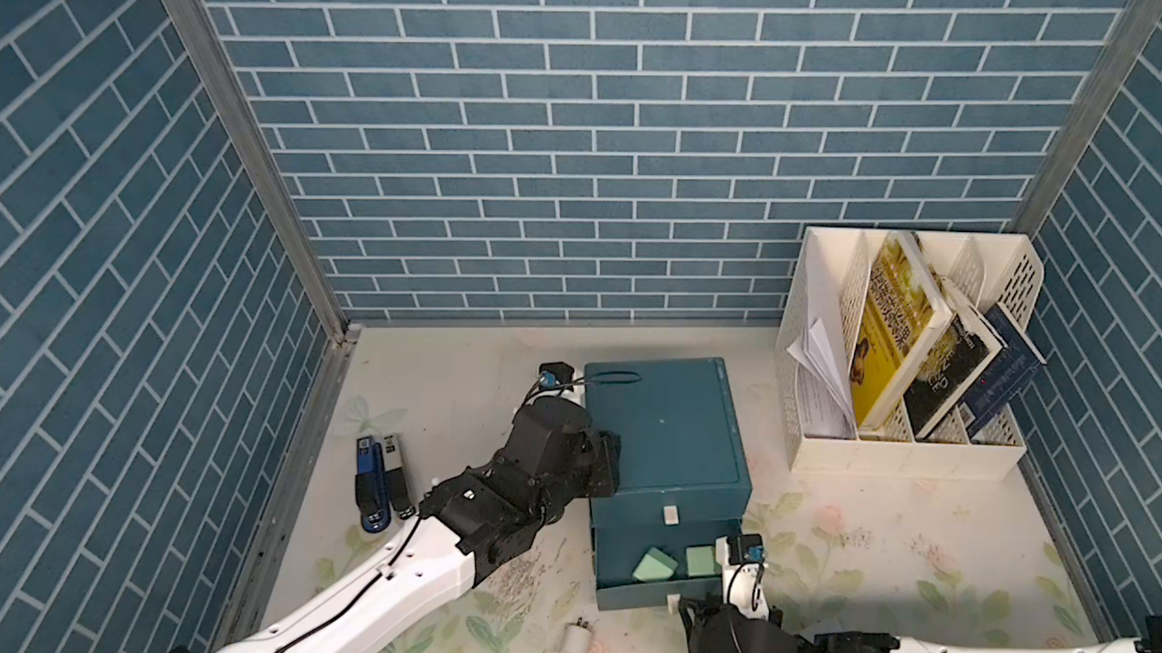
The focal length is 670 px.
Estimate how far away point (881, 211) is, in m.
1.092
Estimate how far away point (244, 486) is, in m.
0.976
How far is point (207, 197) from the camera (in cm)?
89.7
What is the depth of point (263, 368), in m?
1.027
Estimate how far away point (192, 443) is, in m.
0.861
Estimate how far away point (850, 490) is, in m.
1.013
